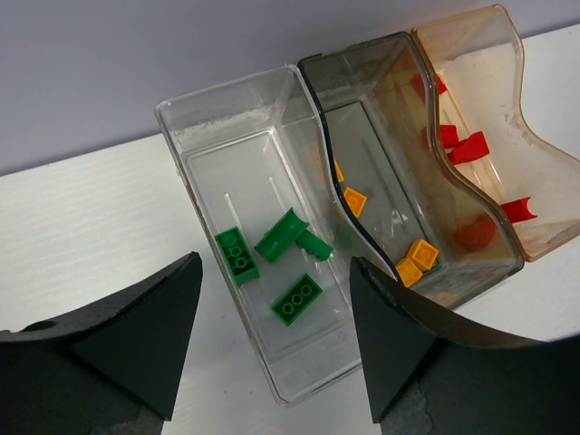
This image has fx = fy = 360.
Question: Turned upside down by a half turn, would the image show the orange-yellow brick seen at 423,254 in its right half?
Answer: no

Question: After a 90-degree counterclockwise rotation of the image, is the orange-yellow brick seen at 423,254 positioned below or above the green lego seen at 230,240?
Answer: above

